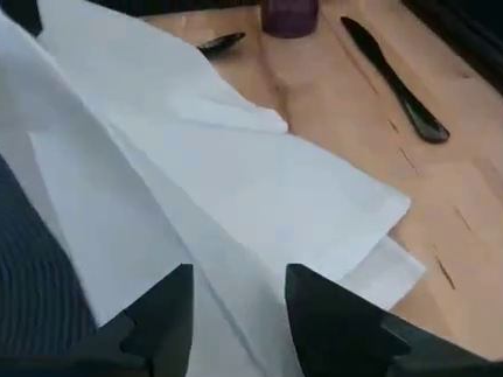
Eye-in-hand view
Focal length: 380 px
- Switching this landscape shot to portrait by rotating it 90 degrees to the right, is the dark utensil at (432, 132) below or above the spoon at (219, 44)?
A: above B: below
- B
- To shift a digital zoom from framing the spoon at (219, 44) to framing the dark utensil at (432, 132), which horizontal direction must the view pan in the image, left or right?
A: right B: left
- A
